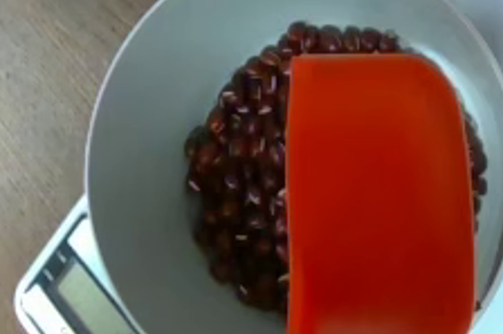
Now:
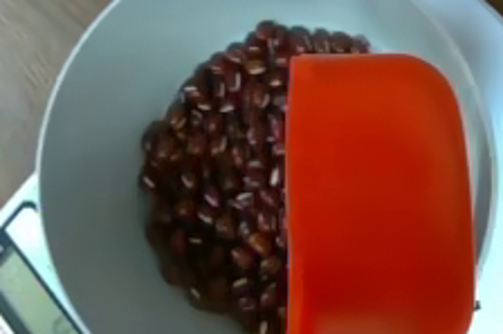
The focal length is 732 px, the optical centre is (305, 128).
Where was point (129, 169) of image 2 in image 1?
[175, 174]
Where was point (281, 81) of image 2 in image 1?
hidden
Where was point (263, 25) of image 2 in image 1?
[295, 27]
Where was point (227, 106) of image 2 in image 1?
[265, 108]
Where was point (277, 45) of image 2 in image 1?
[309, 46]
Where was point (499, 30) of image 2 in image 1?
out of view
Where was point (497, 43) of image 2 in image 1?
out of view
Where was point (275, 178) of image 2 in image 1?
hidden
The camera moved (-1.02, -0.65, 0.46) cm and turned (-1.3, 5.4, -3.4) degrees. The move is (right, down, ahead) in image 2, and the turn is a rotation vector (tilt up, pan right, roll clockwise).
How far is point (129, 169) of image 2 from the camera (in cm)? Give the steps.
Match in image 1: (175, 174)
Lens distortion: small
Corrected for the turn = (175, 174) rotated by (1.3, -5.4, 3.4) degrees = (101, 148)
Parallax in x = 101 − 129 = -28 px
Pixels from centre = 101 − 305 = -204 px
Depth = (focal length × move right − pixels from centre × move ahead) / parallax = (732 × (-1.02) − (-204) × 0.46) / (-28) = (-746.64 − (-93.84)) / (-28) = -652.8 / (-28) = 23.3 cm
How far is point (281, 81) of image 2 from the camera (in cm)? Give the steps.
Match in image 1: hidden, so can't triangulate
Depth ≈ 22.1 cm
